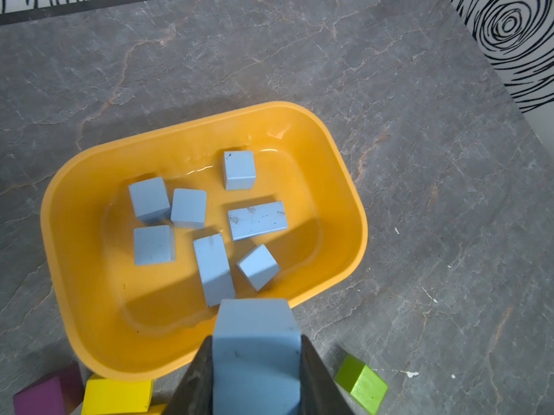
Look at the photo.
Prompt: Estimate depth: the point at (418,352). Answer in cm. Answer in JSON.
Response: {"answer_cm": 28.1}

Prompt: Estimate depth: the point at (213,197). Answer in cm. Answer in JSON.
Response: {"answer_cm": 24.6}

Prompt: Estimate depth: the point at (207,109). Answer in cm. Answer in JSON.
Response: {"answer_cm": 27.2}

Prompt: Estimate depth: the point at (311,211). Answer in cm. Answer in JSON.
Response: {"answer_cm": 27.7}

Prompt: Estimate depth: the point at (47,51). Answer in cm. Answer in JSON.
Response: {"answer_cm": 23.2}

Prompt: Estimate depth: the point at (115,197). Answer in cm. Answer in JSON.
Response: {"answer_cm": 21.3}

